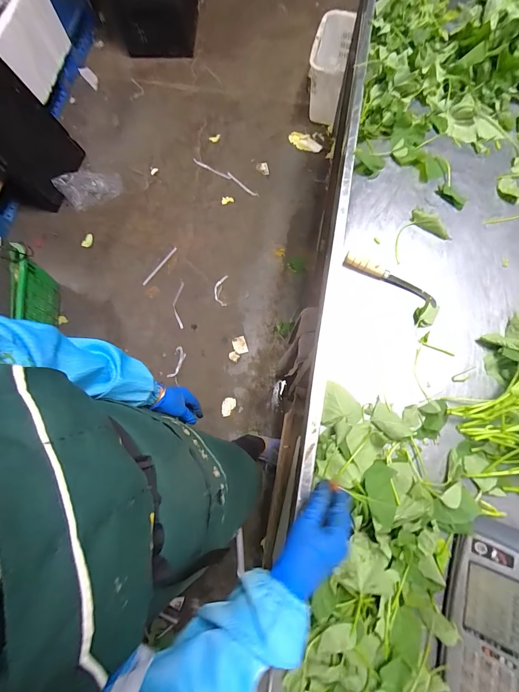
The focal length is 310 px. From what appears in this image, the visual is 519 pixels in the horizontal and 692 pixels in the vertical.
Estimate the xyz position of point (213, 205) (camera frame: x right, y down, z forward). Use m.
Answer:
(-0.244, -0.742, 1.626)

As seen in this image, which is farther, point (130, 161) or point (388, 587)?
point (130, 161)

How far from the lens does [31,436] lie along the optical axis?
21.0 cm

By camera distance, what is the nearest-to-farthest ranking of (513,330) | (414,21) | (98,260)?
(513,330), (414,21), (98,260)

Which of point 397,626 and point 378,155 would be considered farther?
point 378,155

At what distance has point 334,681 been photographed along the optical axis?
44.3cm

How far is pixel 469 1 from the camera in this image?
821mm

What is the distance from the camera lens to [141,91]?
5.961 ft

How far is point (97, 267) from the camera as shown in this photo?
5.051ft

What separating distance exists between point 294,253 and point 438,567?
136.4 cm

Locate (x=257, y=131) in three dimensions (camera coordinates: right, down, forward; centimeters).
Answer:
(-1.2, -113.4, 162.1)

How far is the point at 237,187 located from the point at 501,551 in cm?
173.2

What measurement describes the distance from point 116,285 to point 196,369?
1.965 feet

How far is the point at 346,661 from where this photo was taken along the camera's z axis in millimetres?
436

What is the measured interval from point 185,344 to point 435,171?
1111 mm

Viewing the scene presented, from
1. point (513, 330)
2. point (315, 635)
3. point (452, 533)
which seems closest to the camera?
point (315, 635)

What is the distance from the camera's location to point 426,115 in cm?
72.8

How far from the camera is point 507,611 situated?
1.436ft

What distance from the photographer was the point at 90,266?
1545 mm

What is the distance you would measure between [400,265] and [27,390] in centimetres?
66.5

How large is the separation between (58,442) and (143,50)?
2628mm

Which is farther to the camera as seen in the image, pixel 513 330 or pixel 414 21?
pixel 414 21

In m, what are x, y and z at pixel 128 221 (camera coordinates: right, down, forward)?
(-0.665, -0.632, 1.559)
